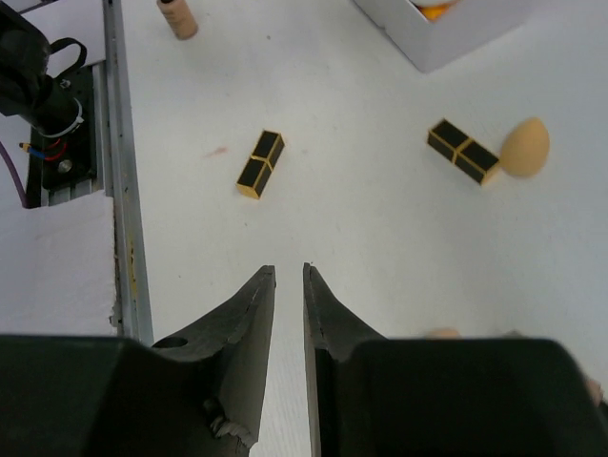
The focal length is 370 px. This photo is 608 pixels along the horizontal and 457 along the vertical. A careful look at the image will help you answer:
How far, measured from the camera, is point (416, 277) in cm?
34.5

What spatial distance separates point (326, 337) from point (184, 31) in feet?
1.863

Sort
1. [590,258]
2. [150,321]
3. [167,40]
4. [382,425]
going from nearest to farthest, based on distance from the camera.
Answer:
[382,425], [590,258], [150,321], [167,40]

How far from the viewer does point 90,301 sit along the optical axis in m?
0.396

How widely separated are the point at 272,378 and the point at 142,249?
20.5cm

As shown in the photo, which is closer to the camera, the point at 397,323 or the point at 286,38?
the point at 397,323

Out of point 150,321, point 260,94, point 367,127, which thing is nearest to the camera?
point 150,321

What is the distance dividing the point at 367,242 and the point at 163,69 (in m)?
0.386

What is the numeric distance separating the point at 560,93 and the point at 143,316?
49.7 centimetres

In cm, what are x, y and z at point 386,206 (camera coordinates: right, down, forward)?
(8.4, -2.2, 37.9)

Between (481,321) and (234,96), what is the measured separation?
38.1 cm

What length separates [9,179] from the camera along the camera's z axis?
49.9 cm

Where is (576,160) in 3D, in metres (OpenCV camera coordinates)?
(0.266, -0.066, 0.361)

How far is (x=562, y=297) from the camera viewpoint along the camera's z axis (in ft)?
1.034

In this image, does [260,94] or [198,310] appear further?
[260,94]

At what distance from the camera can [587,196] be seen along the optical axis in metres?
0.345

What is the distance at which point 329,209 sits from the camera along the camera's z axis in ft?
1.278

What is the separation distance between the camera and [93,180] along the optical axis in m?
0.469

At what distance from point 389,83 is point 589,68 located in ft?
0.690

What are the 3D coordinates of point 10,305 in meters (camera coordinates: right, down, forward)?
(-0.330, 0.087, 0.414)

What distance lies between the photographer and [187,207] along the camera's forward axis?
424 mm

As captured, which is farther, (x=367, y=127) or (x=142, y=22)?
(x=142, y=22)

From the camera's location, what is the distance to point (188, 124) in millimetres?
474
